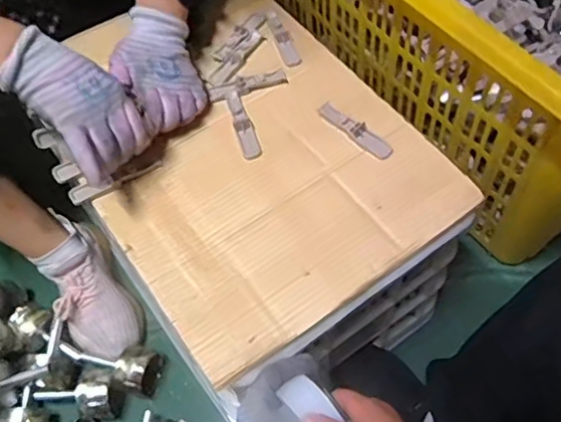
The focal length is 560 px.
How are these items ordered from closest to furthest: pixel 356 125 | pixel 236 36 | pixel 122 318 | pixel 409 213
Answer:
pixel 409 213 → pixel 356 125 → pixel 236 36 → pixel 122 318

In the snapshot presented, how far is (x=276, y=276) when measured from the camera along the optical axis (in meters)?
0.561

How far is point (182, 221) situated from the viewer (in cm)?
60.7

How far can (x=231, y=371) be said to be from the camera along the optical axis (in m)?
0.513

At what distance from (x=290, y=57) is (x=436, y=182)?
0.260 meters

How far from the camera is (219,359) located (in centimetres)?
51.9

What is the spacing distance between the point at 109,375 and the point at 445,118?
0.571 metres

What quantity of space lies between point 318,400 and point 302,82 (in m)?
0.392

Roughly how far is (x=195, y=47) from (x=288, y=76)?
0.128 m

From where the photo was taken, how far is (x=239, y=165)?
25.34 inches

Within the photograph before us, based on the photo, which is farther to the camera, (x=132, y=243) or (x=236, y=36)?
(x=236, y=36)

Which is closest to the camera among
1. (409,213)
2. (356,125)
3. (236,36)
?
(409,213)

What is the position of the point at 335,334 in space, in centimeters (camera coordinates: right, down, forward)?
(6.2, 13.6, 61.6)

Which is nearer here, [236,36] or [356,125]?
[356,125]

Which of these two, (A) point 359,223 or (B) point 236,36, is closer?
(A) point 359,223

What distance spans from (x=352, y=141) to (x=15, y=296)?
556 mm

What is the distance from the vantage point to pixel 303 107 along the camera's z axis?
68.2cm

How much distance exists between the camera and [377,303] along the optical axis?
25.27 inches

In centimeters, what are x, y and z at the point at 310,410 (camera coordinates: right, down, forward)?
(2.6, 17.1, 47.7)

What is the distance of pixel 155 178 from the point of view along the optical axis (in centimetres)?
64.0

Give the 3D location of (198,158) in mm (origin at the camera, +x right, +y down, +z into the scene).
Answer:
(-93, -60, 652)

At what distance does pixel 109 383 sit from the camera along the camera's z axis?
752mm

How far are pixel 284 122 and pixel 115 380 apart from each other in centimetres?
40.6
